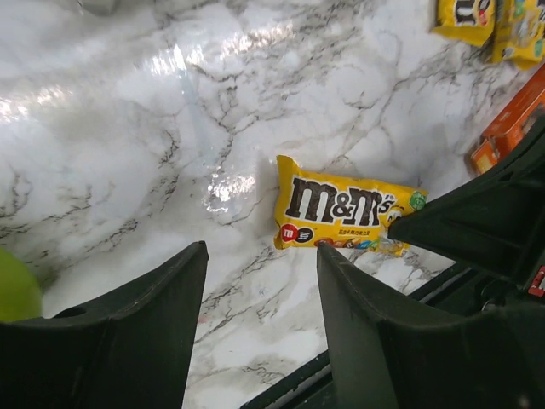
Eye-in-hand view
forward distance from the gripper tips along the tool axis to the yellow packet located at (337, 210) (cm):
6
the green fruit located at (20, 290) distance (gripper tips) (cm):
11
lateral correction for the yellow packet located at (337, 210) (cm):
right 5
